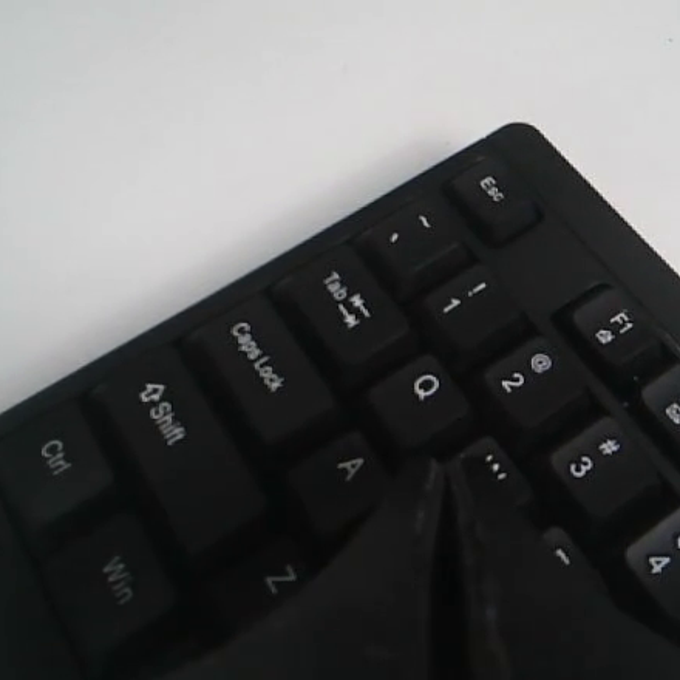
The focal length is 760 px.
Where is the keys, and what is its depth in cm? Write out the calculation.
Position in the image: (251, 371)
Endpoints: (232, 396), (300, 351)
Size in the image = sqrt((300 - 232)**2 + (396 - 351)**2) = 82 px
Actual size ~ 1.4 cm
Distance from the camera = focal length * actual size / size in the image = 760 * 1.4 / 82 = 13.0 cm
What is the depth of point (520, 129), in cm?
16.4
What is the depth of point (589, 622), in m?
0.070
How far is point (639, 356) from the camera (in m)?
0.138
